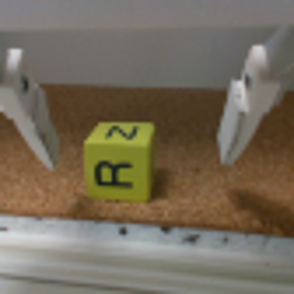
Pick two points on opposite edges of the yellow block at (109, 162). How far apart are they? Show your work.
Physical span ≈ 3.4 cm
Endpoints: (85, 162), (148, 162)
Span in pixels = 148 − 85 = 63 px
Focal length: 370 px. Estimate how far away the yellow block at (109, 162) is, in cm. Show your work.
Distance = focal length × physical span / span in pixels = 370 × 3.4 / 63 = 20.0 cm
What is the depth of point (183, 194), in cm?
21.2
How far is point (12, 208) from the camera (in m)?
0.20
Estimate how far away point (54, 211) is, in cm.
19.6
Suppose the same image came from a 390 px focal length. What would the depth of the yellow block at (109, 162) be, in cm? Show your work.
Distance = focal length × physical span / span in pixels = 390 × 3.4 / 63 = 21.0 cm
